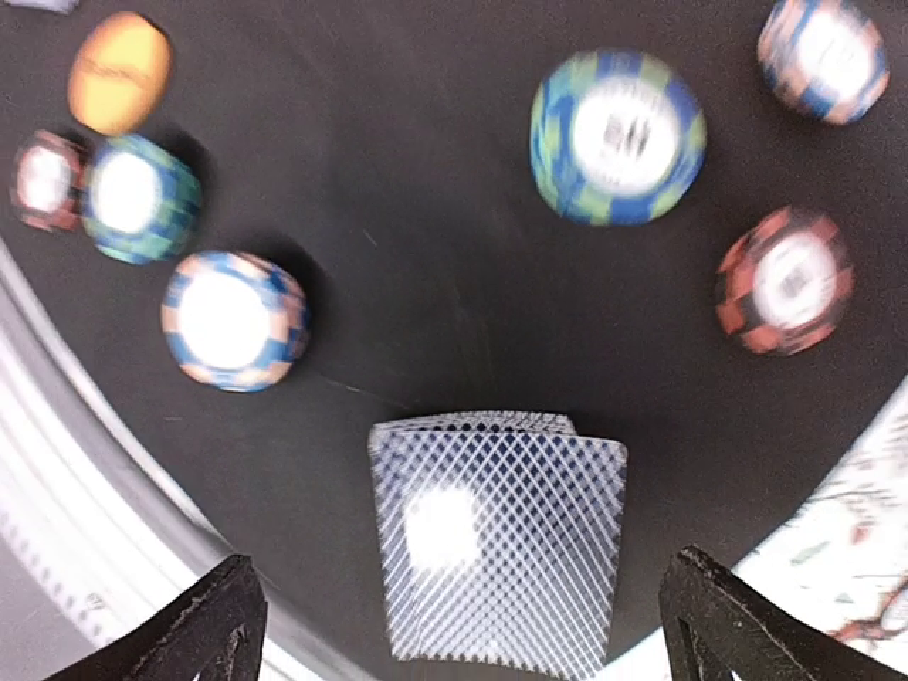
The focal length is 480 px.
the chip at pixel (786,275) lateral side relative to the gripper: right
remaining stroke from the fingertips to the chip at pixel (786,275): 52 mm
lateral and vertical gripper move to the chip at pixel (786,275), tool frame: 96 mm right, 53 mm up
